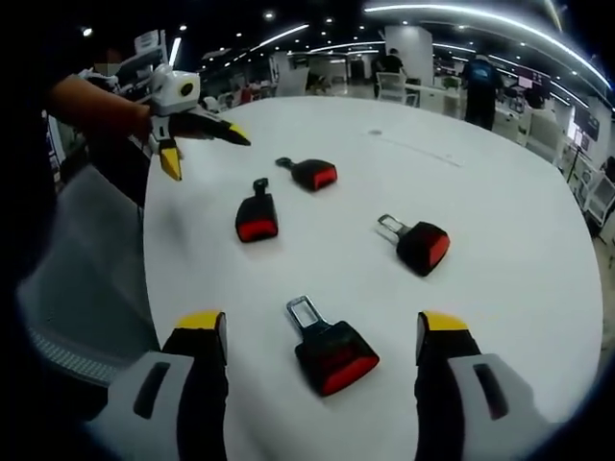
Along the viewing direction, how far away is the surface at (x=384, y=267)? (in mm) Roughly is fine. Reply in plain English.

Around 200 millimetres.

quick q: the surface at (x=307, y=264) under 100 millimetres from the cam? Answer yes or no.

no

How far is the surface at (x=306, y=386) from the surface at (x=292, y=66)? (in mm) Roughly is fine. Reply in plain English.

Close to 6502 millimetres.

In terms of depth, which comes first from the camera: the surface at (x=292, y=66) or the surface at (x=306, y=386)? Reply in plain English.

It looks like the surface at (x=306, y=386) is nearer.

